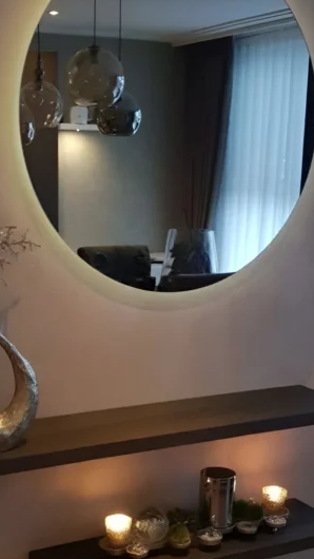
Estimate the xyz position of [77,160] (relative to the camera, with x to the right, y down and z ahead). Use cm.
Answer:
(-17, -24, 172)

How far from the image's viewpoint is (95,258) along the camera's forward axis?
1774 mm

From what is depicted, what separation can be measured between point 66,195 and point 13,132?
17 centimetres

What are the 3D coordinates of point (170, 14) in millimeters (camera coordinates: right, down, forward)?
(26, -558, 1794)

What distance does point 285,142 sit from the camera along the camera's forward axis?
196 centimetres

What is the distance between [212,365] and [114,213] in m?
0.45

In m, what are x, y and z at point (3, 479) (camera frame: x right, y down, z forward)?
(-0.33, 0.42, 1.71)

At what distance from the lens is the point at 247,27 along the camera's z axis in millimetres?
1879

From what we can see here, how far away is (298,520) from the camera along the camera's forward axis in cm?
202

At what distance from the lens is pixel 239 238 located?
6.36 ft

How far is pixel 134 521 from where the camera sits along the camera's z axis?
1.83 m

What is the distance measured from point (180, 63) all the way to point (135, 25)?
0.13 m

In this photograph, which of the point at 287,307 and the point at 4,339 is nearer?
the point at 4,339

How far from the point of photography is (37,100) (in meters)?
1.66

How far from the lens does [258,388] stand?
203cm

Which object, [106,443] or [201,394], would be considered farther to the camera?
[201,394]

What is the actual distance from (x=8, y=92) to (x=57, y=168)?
0.58 ft

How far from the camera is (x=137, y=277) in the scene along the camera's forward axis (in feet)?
6.01

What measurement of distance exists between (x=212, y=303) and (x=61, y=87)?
60 cm

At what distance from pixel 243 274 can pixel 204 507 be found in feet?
1.83

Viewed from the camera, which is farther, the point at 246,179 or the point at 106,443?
the point at 246,179
